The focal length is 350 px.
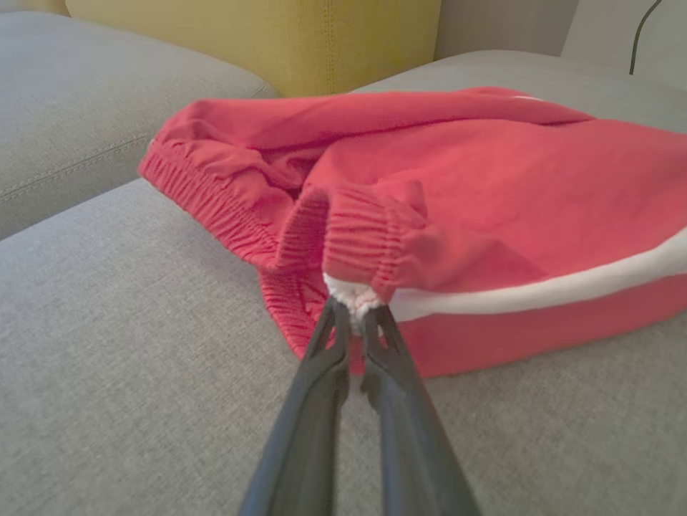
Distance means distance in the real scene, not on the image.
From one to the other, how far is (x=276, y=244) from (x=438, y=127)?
0.338 feet

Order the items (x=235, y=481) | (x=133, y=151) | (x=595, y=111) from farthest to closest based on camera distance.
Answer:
(x=133, y=151)
(x=595, y=111)
(x=235, y=481)

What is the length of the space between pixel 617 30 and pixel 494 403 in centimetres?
89.8

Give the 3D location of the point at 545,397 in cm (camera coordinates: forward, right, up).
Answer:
(12.6, 7.6, -5.3)

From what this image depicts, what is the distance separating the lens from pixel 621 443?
0.115 meters

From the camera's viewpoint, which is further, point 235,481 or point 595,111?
point 595,111

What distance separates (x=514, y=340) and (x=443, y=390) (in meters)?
0.033

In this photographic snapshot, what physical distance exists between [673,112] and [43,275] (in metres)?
0.534

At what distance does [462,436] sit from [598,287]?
0.076 metres

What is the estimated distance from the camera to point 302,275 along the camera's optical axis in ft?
0.488

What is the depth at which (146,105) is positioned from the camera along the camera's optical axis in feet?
1.428

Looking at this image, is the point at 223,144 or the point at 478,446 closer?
the point at 478,446

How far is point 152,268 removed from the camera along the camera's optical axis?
7.14 inches

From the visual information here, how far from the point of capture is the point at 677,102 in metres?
0.352

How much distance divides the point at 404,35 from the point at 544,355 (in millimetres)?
610

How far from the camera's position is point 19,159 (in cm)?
35.4

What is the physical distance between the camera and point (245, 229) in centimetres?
15.2

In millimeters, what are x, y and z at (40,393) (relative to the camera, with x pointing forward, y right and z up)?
(133, -118, -52)

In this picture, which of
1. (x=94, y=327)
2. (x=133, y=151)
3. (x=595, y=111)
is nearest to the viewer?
(x=94, y=327)

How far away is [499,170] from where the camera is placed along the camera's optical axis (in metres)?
0.166

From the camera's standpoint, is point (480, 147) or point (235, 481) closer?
point (235, 481)

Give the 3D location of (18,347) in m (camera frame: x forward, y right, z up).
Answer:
(0.150, -0.142, -0.039)

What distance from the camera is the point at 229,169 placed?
0.155 m
